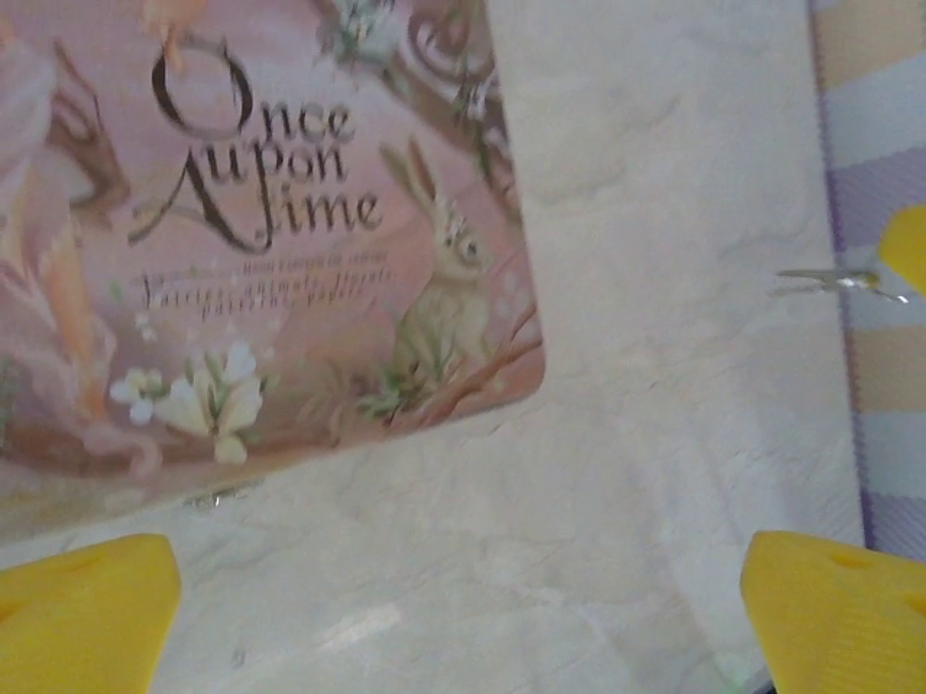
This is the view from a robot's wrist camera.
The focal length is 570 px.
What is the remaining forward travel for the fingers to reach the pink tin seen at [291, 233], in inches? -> 3.9 inches
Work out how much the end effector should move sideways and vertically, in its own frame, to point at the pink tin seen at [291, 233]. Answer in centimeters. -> left: 4.9 centimeters / up: 2.9 centimeters
